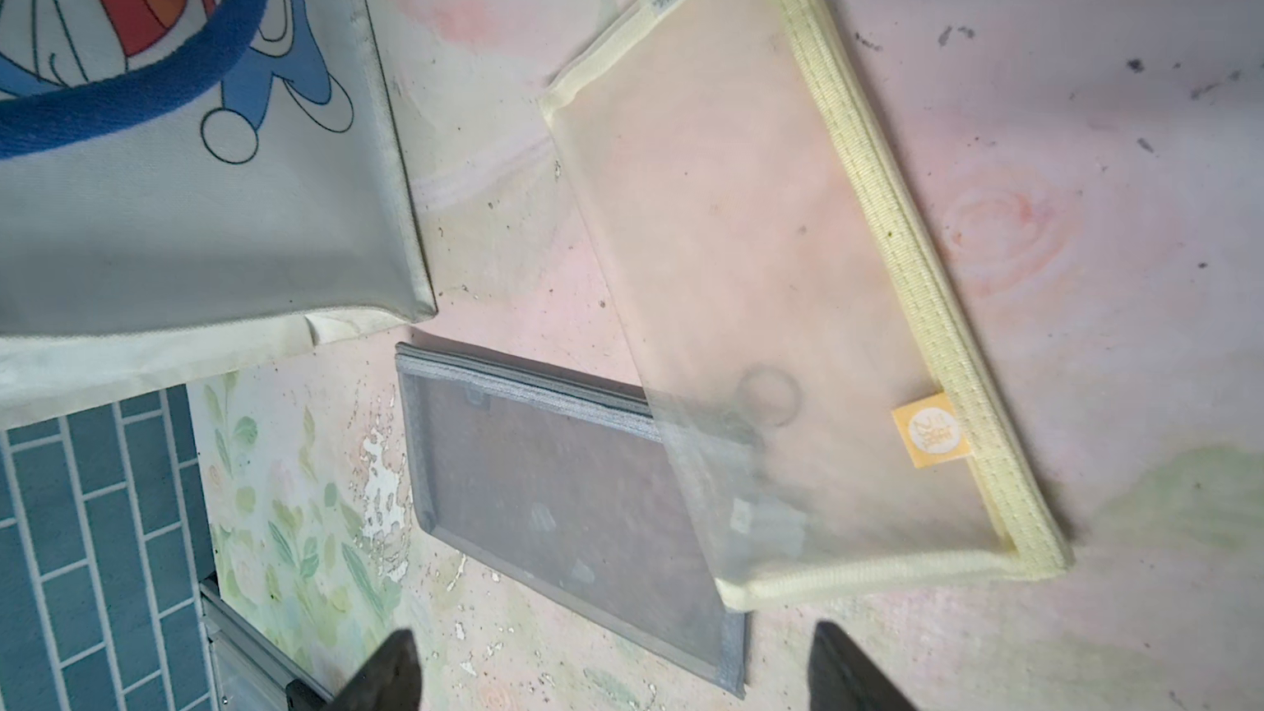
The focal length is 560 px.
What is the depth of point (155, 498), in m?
0.589
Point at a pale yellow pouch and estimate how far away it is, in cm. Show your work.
Pixel: (793, 320)
Opposite edges: (633, 354), (924, 227)
Size in pixels = √((924 − 633)² + (354 − 227)²) = 318 px
Real size ≈ 12.0 cm
Distance = focal length × real size / size in pixels = 560 × 12.0 / 318 = 21.1 cm
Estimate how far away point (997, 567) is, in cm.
18.6
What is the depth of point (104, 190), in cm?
21.5
